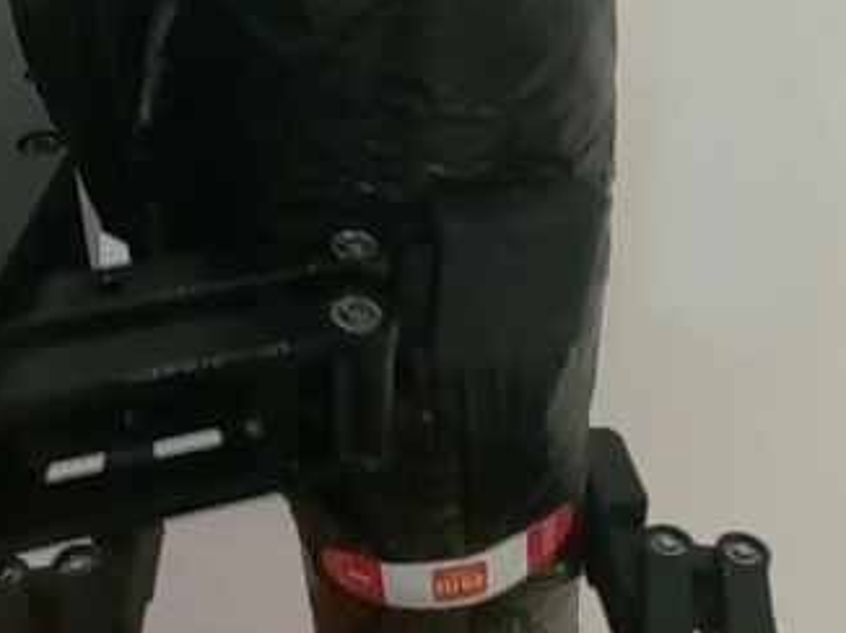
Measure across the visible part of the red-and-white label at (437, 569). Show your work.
Actual size ≈ 3.1 cm
Edge pixels: (340, 587), (562, 547)
Size in pixels = √((562 − 340)² + (587 − 547)²) = 226 px
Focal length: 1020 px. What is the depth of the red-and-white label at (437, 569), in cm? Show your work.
Distance = focal length × actual size / size in pixels = 1020 × 3.1 / 226 = 14.0 cm
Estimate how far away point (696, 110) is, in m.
0.228
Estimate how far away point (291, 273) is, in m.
0.095
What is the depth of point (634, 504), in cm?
15.5
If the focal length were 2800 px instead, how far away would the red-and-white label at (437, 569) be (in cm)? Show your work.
Distance = focal length × actual size / size in pixels = 2800 × 3.1 / 226 = 38.4 cm
